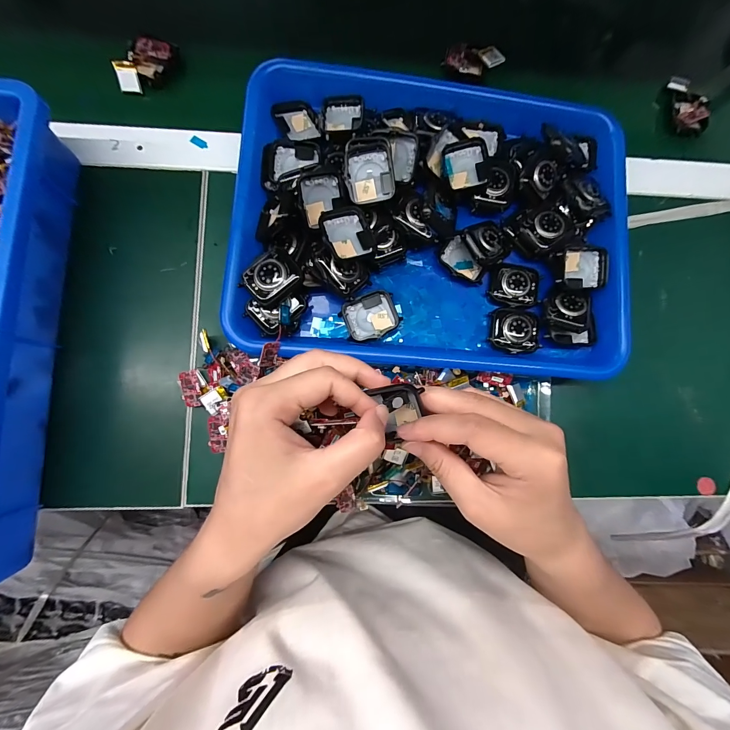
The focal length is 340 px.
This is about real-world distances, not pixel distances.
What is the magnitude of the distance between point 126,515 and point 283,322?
672mm

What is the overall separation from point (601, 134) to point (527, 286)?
0.540ft

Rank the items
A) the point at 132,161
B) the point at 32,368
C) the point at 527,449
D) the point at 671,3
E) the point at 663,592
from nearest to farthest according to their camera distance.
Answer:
1. the point at 527,449
2. the point at 32,368
3. the point at 132,161
4. the point at 671,3
5. the point at 663,592

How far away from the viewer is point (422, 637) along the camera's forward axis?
7.99 inches

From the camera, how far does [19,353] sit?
23.9cm

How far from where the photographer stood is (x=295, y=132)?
0.973 feet

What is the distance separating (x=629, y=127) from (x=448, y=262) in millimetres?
738

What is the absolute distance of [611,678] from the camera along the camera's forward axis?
0.18 meters

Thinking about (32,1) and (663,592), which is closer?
(663,592)

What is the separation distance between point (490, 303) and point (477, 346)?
41mm

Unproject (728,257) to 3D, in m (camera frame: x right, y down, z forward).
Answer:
(0.364, -0.108, 0.328)

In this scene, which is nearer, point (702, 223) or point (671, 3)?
point (702, 223)

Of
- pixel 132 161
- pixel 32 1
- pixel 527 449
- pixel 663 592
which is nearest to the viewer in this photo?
pixel 527 449

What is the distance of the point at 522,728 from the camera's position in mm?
153

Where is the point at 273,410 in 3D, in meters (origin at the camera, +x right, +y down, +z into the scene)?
(-0.044, 0.022, 0.163)

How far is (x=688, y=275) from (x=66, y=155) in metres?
0.58

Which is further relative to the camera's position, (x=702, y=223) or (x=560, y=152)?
(x=702, y=223)

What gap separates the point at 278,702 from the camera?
0.16m

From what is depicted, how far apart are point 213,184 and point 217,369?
0.574 feet

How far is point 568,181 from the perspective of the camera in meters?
0.29

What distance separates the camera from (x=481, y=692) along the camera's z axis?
0.559 ft

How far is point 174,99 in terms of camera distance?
1.70 meters

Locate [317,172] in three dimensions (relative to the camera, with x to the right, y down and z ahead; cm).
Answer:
(-3.6, -14.6, 25.7)
